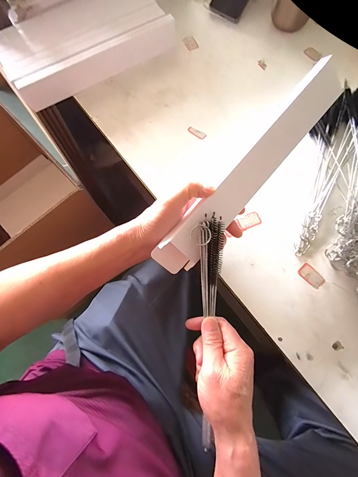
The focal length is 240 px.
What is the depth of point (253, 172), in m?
0.288
